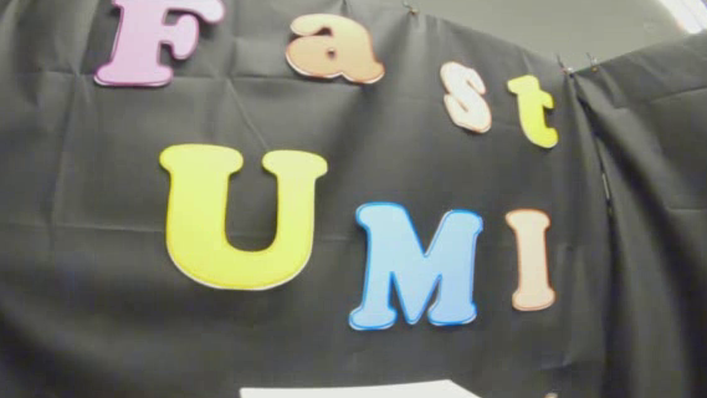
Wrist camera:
Work out how far point (372, 138) is from the camera's viewpoint. I need it in millimeters. Reply in plain English.
The depth is 989 mm.
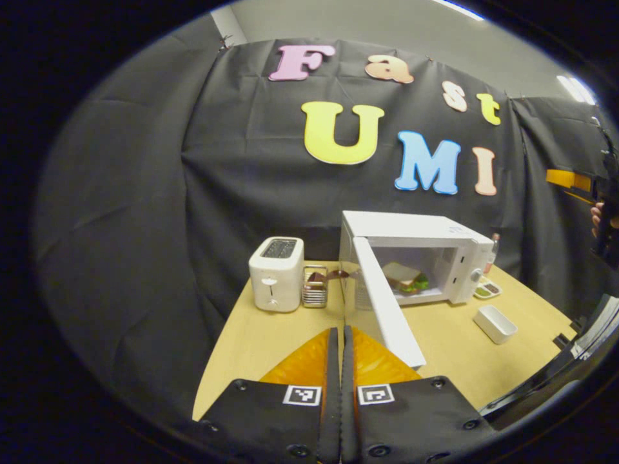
Work out how far the small metal rack at (315, 287) is from the camera's viewpoint. I need it in millimeters. Reply in plain English.
The depth is 580 mm.
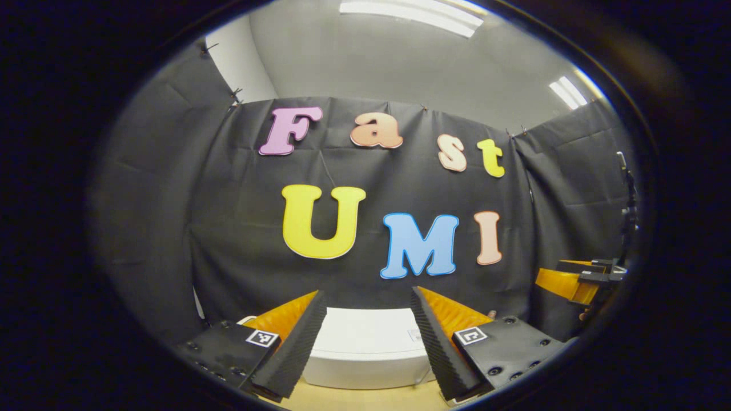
Work out how far point (281, 110) is from the camera's viewpoint. I need it in millimeters. Reply in plain English.
The depth is 831 mm.
